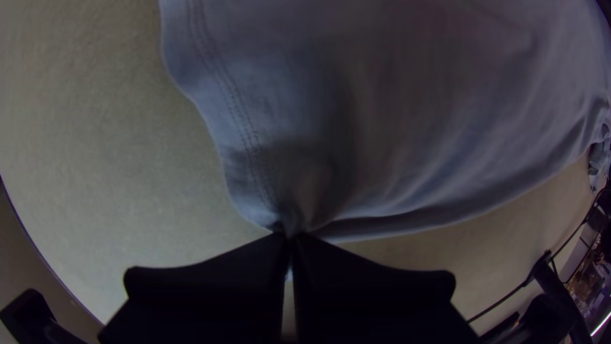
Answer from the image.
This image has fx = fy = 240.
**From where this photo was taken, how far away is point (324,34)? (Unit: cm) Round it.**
Around 8 centimetres.

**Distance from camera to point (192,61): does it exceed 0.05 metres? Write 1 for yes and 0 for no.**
1

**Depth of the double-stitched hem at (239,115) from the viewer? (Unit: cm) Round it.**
Around 9 centimetres.

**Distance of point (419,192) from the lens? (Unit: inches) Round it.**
Around 4 inches.

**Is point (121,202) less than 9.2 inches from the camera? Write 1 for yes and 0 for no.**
1

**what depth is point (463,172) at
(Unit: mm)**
Around 109 millimetres.

